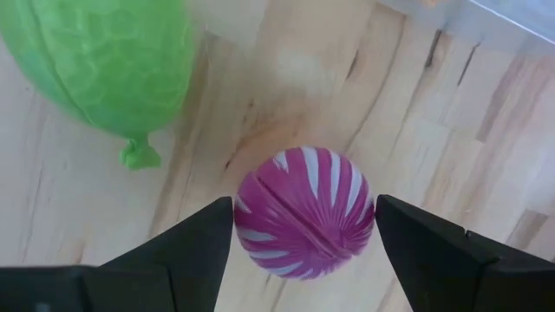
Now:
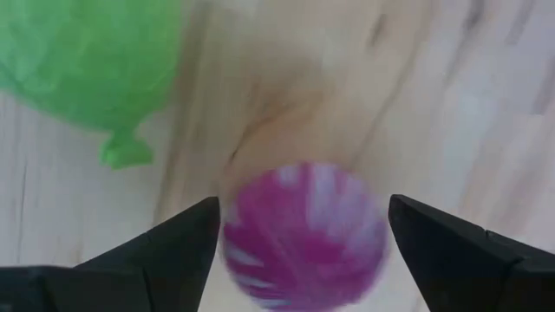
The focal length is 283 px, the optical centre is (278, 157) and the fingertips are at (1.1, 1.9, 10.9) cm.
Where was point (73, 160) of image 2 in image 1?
[87, 162]
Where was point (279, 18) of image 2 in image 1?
[273, 52]
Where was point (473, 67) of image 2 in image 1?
[429, 99]
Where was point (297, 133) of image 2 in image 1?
[283, 146]
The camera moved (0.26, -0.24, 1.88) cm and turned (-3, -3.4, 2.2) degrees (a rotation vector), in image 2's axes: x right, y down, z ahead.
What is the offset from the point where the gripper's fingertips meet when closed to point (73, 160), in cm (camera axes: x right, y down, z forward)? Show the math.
Same point in image 1: (87, 162)
Lens distortion: small
Without the rotation = (87, 162) rotated by (3, 3.4, -2.2) degrees = (111, 154)
Parallax in x = 111 - 73 = 38 px
Pixels from centre = 111 - 278 = -167 px
Depth = (focal length * move right - pixels from centre * move ahead) / parallax = (283 * 0.26 - (-167) * 1.88) / 38 = (73.58 - (-313.96)) / 38 = 387.54 / 38 = 10.2 cm
Right of the camera = (x - centre x) * depth / focal length = (73 - 278) * 10.2 / 283 = -7.4 cm
Down from the camera = (y - centre y) * depth / focal length = (160 - 157) * 10.2 / 283 = 0.1 cm
From the fingertips = (right, down, depth) - fingertips = (-7.4, 0.1, 10.2) - (1.1, 1.9, 10.9) = (-8.5, -1.8, -0.7) cm
Would the fingertips close on that exact spot? no
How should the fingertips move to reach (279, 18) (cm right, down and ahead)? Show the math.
Same point in image 1: (273, 52)
Lens distortion: small
Without the rotation = (273, 52) rotated by (3, 3.4, -2.2) degrees = (285, 35)
Parallax in y = 35 - 18 = 17 px
Pixels from centre = 35 - 157 = -122 px
Depth = (focal length * move down - pixels from centre * move ahead) / parallax = (283 * (-0.24) - (-122) * 1.88) / 17 = (-67.92 - (-229.36)) / 17 = 161.44 / 17 = 9.5 cm
Right of the camera = (x - centre x) * depth / focal length = (279 - 278) * 9.5 / 283 = 0.0 cm
Down from the camera = (y - centre y) * depth / focal length = (18 - 157) * 9.5 / 283 = -4.7 cm
From the fingertips = (right, down, depth) - fingertips = (0.0, -4.7, 9.5) - (1.1, 1.9, 10.9) = (-1.1, -6.6, -1.4) cm
Would the fingertips close on that exact spot? no
